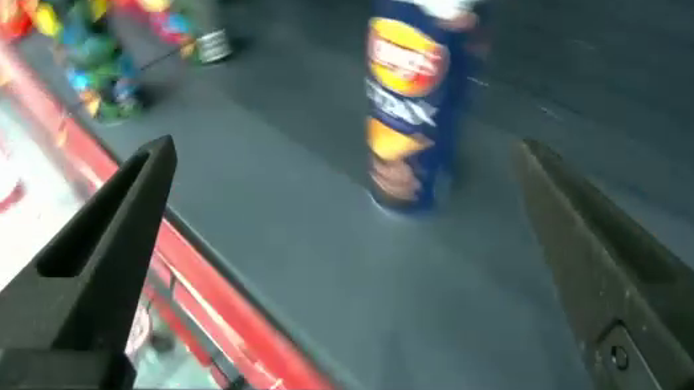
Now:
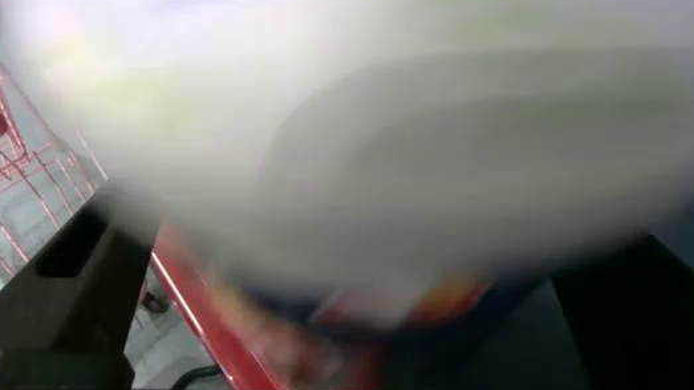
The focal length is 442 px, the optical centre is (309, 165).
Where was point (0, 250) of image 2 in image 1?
hidden
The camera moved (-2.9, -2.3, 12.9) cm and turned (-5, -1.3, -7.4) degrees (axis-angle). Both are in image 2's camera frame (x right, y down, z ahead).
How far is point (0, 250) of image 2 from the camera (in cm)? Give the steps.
In image 1: hidden, so can't triangulate
Estimated depth ≈ 125.4 cm
